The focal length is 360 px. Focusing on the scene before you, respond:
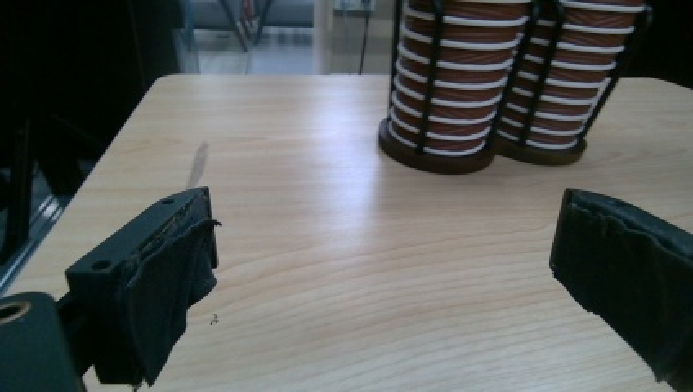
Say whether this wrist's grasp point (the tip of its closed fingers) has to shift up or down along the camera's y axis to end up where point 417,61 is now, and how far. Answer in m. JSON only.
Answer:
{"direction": "up", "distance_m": 0.103}

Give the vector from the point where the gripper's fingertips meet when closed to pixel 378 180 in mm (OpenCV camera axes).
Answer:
(15, -14, 167)

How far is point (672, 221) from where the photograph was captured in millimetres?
258

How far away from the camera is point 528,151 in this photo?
31.4cm

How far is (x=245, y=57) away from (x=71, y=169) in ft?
6.902

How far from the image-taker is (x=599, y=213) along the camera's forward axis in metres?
0.079

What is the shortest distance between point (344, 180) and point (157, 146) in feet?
0.537

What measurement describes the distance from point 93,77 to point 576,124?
1.382 metres

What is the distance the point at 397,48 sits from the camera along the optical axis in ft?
0.937

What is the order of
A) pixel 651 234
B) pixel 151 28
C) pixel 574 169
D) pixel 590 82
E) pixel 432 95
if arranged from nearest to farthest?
pixel 651 234 < pixel 432 95 < pixel 590 82 < pixel 574 169 < pixel 151 28

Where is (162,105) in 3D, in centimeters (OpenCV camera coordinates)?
(-19.5, -9.6, 37.3)

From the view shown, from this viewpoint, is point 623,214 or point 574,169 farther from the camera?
point 574,169

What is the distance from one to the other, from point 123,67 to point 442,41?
1245 mm

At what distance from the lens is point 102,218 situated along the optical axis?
220 millimetres

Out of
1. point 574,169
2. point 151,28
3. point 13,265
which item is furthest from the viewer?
point 151,28

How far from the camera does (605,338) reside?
0.561 ft

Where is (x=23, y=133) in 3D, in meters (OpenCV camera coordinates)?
(-0.962, -0.188, 1.049)

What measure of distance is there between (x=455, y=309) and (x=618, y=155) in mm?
284

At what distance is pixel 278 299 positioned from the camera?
0.585ft

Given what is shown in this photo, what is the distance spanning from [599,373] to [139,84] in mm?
1382

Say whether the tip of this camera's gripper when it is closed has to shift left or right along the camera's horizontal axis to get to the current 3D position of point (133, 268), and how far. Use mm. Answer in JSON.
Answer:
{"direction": "left", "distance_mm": 47}

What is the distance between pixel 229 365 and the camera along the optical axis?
0.149 m

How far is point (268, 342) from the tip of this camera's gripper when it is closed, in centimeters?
9.1

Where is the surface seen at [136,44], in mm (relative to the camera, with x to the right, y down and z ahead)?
(-664, -478, 1112)

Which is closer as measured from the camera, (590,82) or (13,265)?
(590,82)

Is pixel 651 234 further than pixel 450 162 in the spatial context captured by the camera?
No

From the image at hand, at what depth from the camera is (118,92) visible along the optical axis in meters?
1.193
